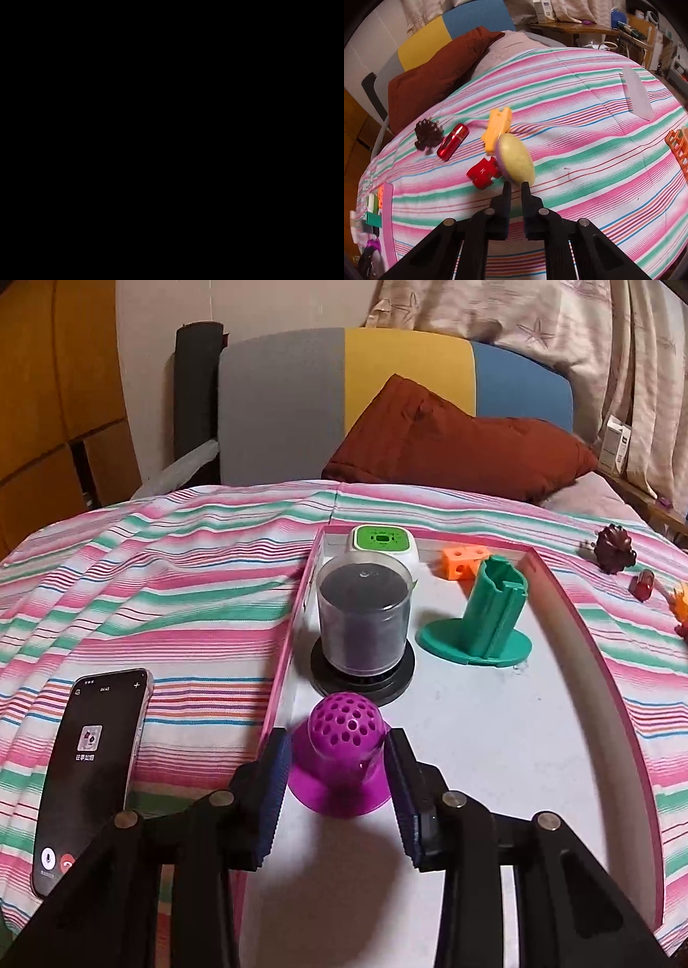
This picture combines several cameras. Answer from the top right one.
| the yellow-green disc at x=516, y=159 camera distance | 12 cm |
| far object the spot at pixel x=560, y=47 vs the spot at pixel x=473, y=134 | the spot at pixel x=560, y=47 |
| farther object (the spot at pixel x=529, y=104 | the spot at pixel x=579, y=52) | the spot at pixel x=579, y=52 |
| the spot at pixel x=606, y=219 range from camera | 11 cm |
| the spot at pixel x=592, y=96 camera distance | 20 cm |
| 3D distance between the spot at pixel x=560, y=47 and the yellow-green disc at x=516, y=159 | 38 cm |
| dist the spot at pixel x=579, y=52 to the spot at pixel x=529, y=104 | 27 cm |
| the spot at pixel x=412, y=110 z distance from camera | 36 cm |
